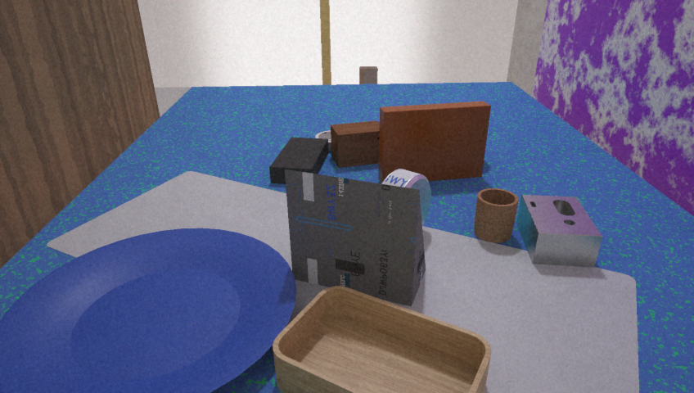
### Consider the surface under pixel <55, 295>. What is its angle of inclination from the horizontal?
22 deg

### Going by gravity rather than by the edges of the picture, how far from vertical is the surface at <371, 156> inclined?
0 deg

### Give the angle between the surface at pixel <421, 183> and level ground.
89 deg

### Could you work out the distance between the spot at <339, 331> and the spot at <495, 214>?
23.9 centimetres

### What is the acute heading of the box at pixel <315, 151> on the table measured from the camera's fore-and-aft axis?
9 deg

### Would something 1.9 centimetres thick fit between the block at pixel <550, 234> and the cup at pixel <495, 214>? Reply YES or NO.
NO

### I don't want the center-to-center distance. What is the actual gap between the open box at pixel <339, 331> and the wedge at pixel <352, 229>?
4.0 centimetres

